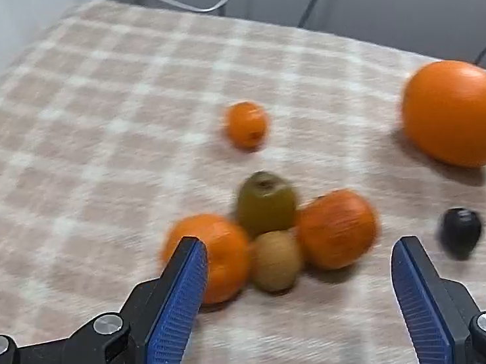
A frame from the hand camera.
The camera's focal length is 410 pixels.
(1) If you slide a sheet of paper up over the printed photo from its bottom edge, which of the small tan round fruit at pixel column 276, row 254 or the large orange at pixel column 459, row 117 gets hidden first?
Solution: The small tan round fruit
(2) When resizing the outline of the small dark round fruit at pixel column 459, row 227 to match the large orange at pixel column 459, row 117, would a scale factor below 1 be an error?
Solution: Yes
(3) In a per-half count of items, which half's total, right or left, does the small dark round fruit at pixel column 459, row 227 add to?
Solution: Right
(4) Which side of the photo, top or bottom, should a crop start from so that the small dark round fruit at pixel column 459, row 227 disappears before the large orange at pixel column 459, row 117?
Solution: Bottom
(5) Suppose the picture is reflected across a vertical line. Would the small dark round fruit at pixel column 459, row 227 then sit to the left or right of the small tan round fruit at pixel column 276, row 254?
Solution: Left
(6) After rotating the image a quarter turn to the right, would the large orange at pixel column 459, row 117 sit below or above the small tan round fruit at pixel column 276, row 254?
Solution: Below
